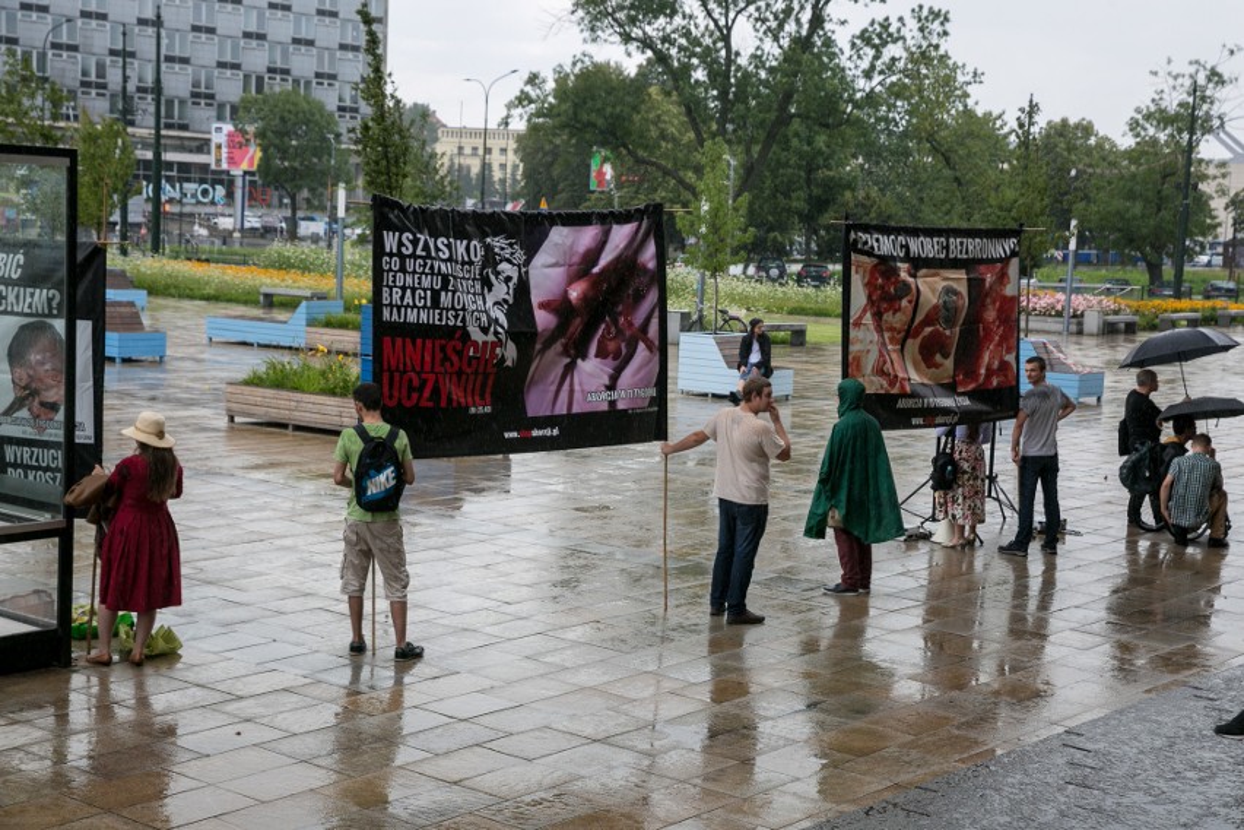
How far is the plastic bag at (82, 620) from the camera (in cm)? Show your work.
Edges: (72, 616), (133, 626)
Physical size ≈ 37.5 cm
Apparent size = √((133 - 72)² + (626 - 616)²) = 62 px
Focal length ≈ 1620 px
Depth = focal length · physical size / apparent size = 1620 · 37.5 / 62 = 979.8 cm
